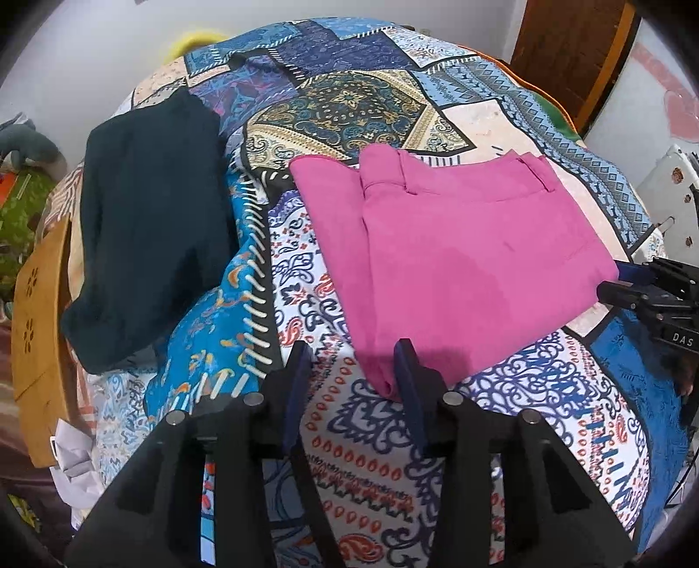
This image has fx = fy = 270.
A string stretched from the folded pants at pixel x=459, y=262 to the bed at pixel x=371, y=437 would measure 0.10m.
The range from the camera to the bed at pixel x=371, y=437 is 0.09m.
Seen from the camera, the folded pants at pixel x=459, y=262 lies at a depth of 0.14m.
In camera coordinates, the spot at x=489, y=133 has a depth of 0.26m.
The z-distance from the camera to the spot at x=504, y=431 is 0.07m.
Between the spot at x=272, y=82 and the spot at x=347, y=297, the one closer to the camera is the spot at x=347, y=297.
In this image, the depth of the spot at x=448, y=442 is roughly 0.06m.
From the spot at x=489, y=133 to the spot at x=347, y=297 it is 0.28m.
